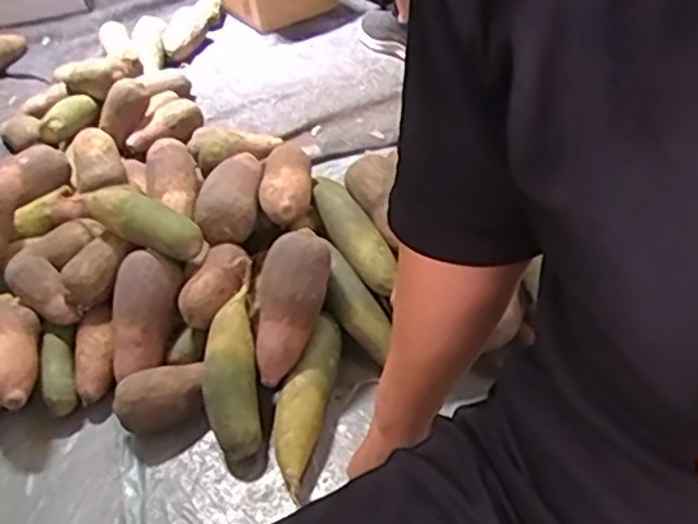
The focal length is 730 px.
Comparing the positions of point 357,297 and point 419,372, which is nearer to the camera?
point 419,372

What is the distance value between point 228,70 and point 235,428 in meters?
1.017

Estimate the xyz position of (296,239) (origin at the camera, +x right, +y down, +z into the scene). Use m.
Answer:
(-0.062, -0.027, 0.856)

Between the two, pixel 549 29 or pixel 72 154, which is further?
pixel 72 154

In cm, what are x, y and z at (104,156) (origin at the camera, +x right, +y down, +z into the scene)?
(-38.1, -16.5, 113.7)

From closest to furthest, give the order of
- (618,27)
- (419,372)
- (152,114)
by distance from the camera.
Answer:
1. (618,27)
2. (419,372)
3. (152,114)

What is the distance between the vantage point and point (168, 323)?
2.966ft

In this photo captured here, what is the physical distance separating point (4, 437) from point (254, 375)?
12.97 inches

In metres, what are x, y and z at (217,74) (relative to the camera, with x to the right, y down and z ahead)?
(-0.286, -0.406, 1.581)

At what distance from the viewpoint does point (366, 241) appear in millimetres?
914

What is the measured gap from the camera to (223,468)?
812mm

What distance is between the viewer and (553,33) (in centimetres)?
22.3

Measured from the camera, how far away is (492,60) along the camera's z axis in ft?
0.833

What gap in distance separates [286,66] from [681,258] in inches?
57.86

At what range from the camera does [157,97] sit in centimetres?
137.5

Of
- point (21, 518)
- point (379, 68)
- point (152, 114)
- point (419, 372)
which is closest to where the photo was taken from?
point (419, 372)

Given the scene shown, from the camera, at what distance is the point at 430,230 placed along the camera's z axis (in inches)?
16.83

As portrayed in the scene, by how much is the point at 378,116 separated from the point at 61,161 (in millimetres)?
556

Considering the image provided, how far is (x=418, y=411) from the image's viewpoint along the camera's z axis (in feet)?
1.721

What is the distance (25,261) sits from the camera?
952mm

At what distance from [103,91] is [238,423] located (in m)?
0.864

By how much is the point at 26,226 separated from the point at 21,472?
1.363ft

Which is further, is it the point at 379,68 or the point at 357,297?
the point at 379,68
